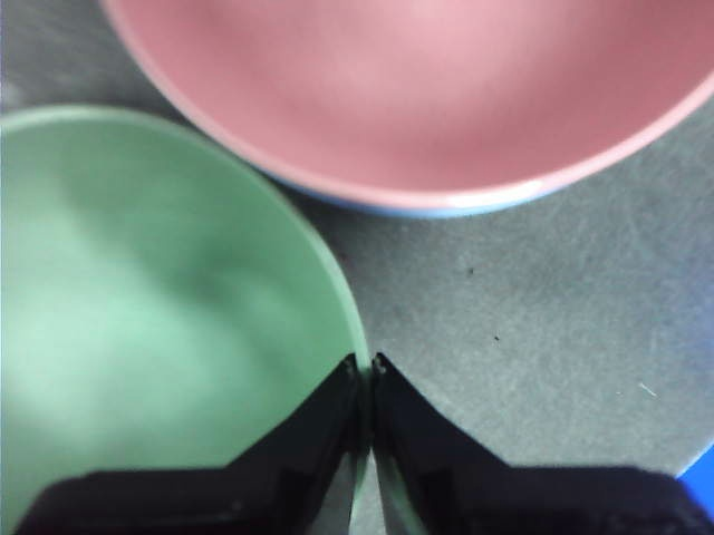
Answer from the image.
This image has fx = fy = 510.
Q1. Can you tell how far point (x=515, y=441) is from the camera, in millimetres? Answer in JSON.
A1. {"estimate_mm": 195}

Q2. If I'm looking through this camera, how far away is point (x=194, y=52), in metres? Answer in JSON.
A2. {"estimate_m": 0.129}

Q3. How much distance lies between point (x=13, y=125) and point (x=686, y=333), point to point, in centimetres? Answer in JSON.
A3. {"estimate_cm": 22.8}

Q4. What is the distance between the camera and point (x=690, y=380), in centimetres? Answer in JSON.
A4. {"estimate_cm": 19.0}

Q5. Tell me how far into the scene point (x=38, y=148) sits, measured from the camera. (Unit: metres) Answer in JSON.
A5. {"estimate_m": 0.144}

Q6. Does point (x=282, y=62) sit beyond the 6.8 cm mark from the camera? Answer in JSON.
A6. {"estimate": true}

